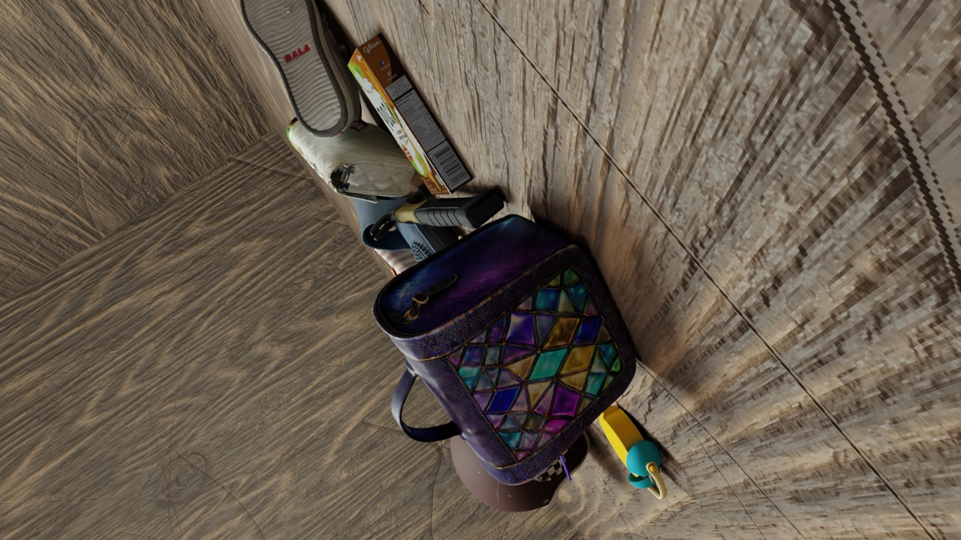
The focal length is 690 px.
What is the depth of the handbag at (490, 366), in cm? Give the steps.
Edges: (394, 416), (609, 293)
Actual size ≈ 23.6 cm
Apparent size = √((609 - 394)² + (416 - 293)²) = 248 px
Depth = focal length × actual size / apparent size = 690 × 23.6 / 248 = 65.7 cm
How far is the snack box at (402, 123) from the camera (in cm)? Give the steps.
Edges: (361, 44), (454, 190)
Actual size ≈ 20.2 cm
Apparent size = √((454 - 361)² + (190 - 44)²) = 173 px
Depth = focal length × actual size / apparent size = 690 × 20.2 / 173 = 80.6 cm
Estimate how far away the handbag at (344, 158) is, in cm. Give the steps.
Edges: (287, 128), (415, 188)
Actual size ≈ 20.5 cm
Apparent size = √((415 - 287)² + (188 - 128)²) = 141 px
Depth = focal length × actual size / apparent size = 690 × 20.5 / 141 = 100.3 cm
